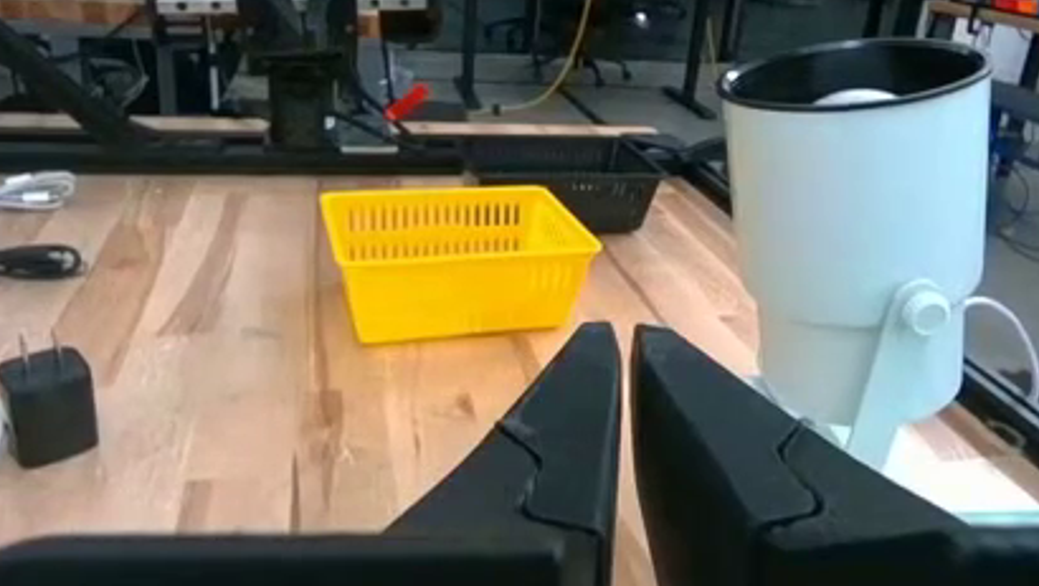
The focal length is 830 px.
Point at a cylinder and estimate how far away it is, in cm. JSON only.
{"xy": [855, 117], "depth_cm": 29.9}
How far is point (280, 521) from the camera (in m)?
0.333
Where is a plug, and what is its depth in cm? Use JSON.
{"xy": [44, 379], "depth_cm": 34.4}
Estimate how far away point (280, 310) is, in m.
0.495
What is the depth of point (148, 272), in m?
0.525
